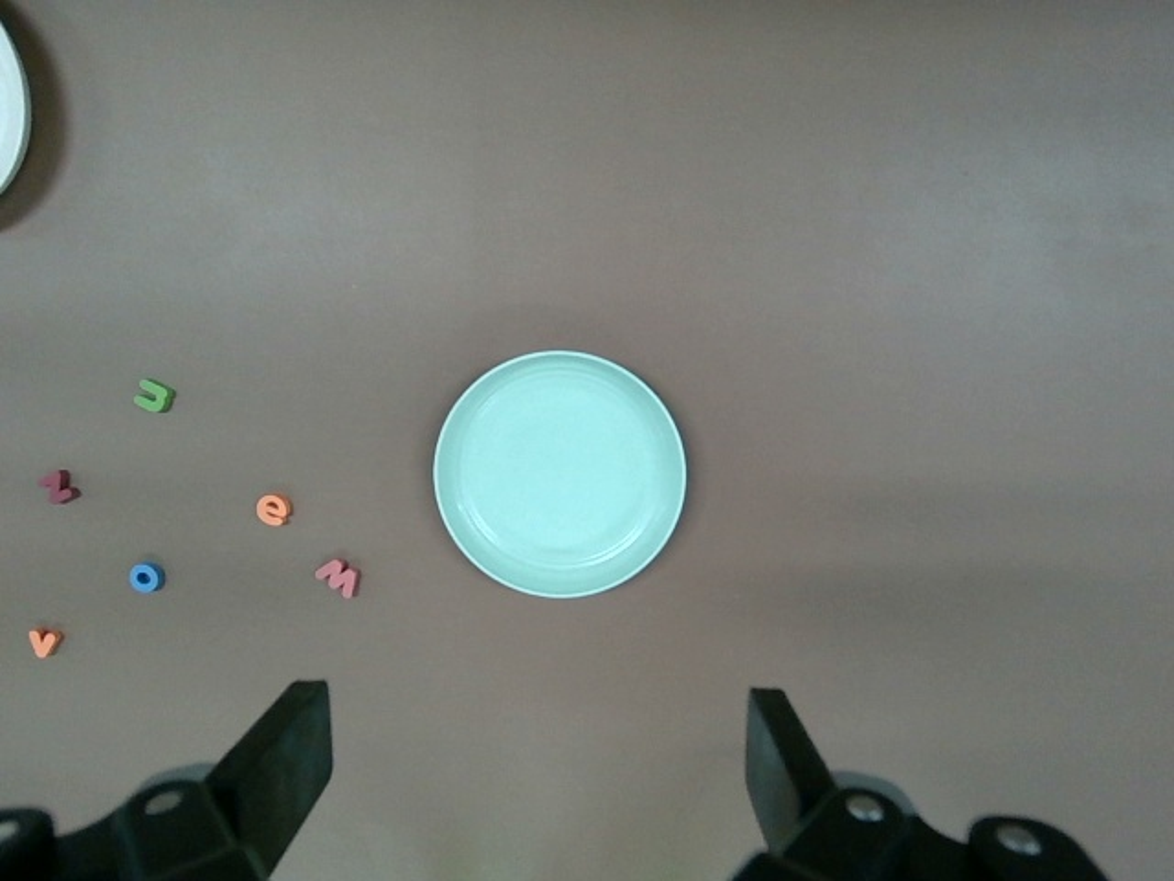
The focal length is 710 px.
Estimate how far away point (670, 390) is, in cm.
57.0
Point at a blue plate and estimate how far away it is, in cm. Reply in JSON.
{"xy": [560, 454], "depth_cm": 57.6}
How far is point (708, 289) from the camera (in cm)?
55.6
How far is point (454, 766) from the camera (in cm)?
63.3
